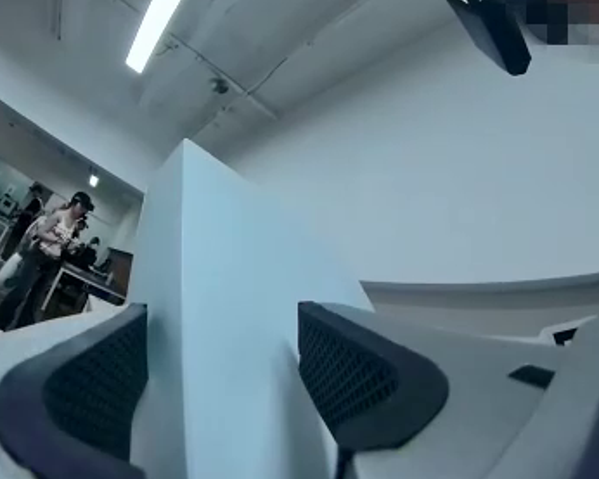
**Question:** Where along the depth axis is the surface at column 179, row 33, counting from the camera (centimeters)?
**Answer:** 174

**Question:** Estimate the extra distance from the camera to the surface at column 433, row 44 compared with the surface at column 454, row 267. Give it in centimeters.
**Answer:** 41

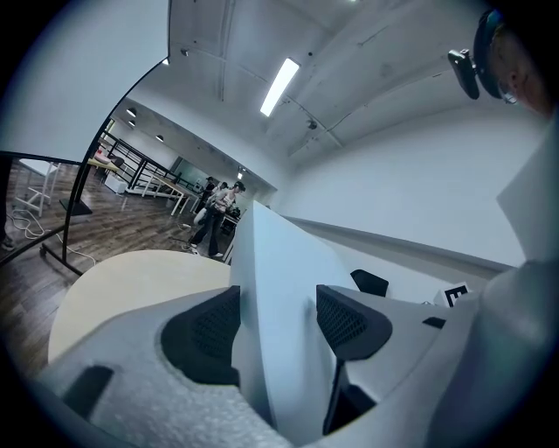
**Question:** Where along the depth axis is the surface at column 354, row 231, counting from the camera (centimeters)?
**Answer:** 124

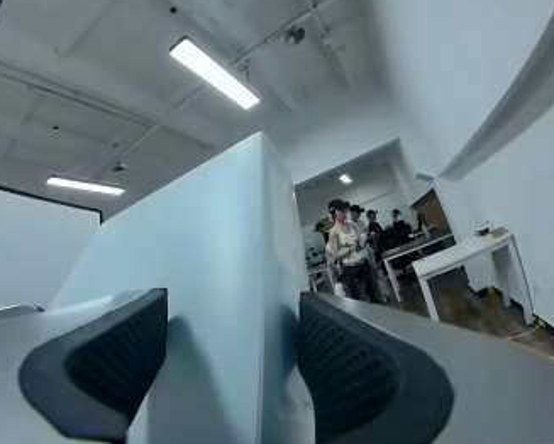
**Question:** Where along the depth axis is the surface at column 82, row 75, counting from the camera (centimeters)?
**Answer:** 191

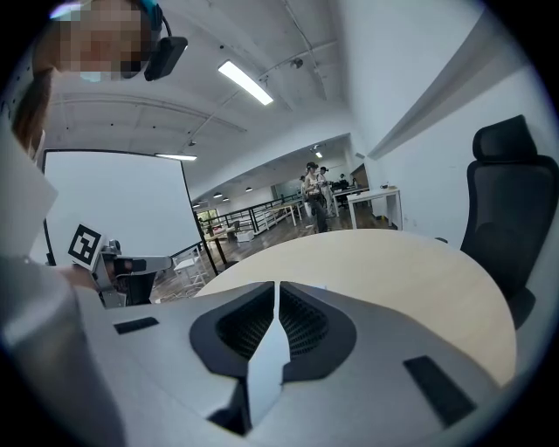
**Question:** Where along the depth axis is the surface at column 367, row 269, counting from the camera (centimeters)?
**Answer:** 37

